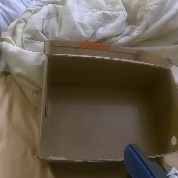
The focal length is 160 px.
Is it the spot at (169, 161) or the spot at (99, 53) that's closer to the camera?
the spot at (169, 161)
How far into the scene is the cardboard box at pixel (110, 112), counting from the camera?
0.37 meters, roughly.
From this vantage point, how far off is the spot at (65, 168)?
The depth is 0.28 meters.
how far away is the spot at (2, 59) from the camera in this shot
The camera is 0.48 meters from the spot at (2, 59).
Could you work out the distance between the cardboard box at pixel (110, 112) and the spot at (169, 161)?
Around 0.19 meters.
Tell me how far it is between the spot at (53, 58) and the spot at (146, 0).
~0.49 meters
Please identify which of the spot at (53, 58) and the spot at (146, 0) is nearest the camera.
The spot at (53, 58) is in front.
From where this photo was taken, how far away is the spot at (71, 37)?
It's about 0.47 meters away.
